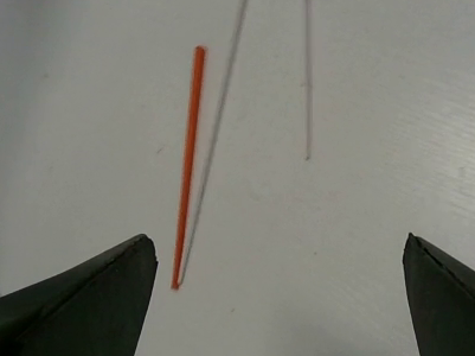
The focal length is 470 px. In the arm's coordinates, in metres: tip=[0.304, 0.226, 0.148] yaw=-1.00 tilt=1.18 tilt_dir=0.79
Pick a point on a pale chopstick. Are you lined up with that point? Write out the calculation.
Pale chopstick: at (219, 114)
Where the gripper would land if lowered vertically: (398, 274)
Error right in the picture ≈ -0.130 m
Error up in the picture ≈ 0.121 m
Picture right, in the arm's axes = (cos(yaw), sin(yaw)) = (cos(-1.00), sin(-1.00)) = (0.540, -0.841)
Picture up, in the arm's axes = (-sin(yaw), cos(yaw)) = (0.841, 0.540)
Move = error right × picture right + error up × picture up = -0.130 × (0.540, -0.841) + 0.121 × (0.841, 0.540) = (0.032, 0.175) m
Target = tip + move = (0.304, 0.226) + (0.032, 0.175) = (0.336, 0.401) m
Length of the move = √(0.032² + 0.175²) = 0.178 m
Lined up (within 0.02 m)? 0.178 ≥ 0.02, so no
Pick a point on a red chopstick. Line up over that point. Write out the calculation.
Red chopstick: at (188, 165)
Where the gripper would land if lowered vertically: (398, 274)
Error right in the picture ≈ -0.157 m
Error up in the picture ≈ 0.085 m
Picture right, in the arm's axes = (cos(yaw), sin(yaw)) = (cos(-1.00), sin(-1.00)) = (0.540, -0.841)
Picture up, in the arm's axes = (-sin(yaw), cos(yaw)) = (0.841, 0.540)
Move = error right × picture right + error up × picture up = -0.157 × (0.540, -0.841) + 0.085 × (0.841, 0.540) = (-0.013, 0.178) m
Target = tip + move = (0.304, 0.226) + (-0.013, 0.178) = (0.291, 0.404) m
Length of the move = √((-0.013)² + 0.178²) = 0.178 m
Lined up already (within 0.02 m)? 0.178 ≥ 0.02, so no
